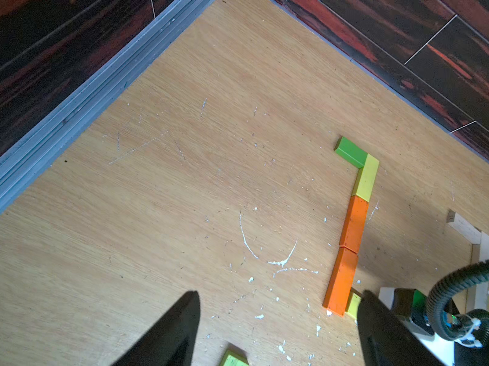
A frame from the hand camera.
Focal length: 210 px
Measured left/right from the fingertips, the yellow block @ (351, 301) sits 12 centimetres right.
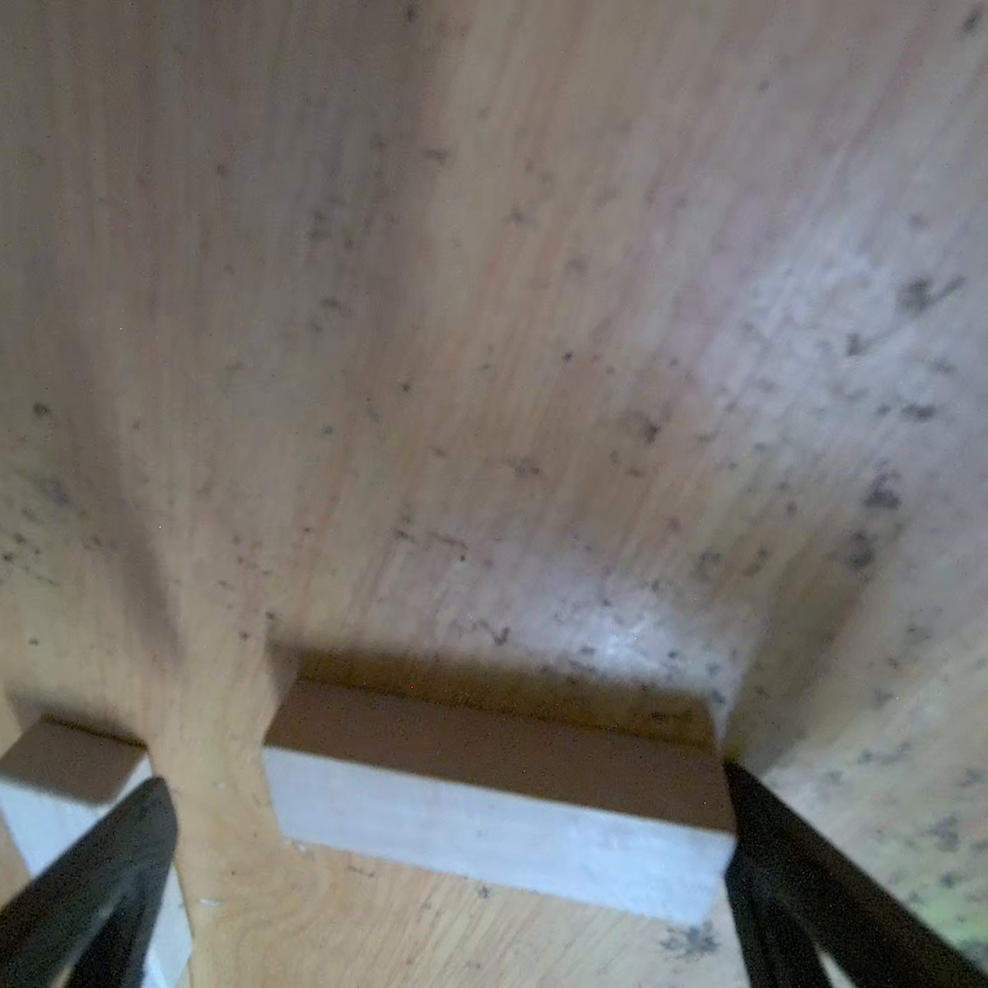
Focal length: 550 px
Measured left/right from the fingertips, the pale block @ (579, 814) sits 2 centimetres right.
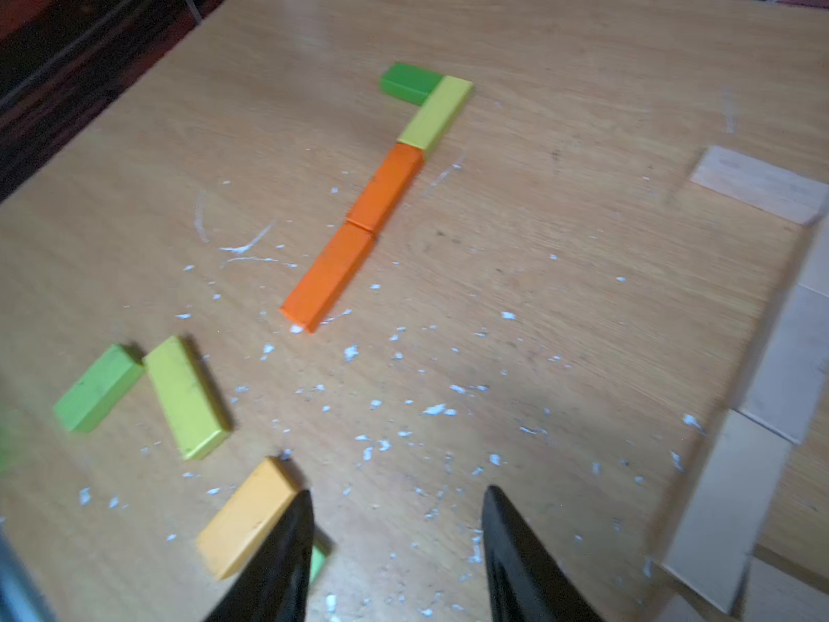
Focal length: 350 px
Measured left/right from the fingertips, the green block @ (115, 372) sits 21 centimetres left.
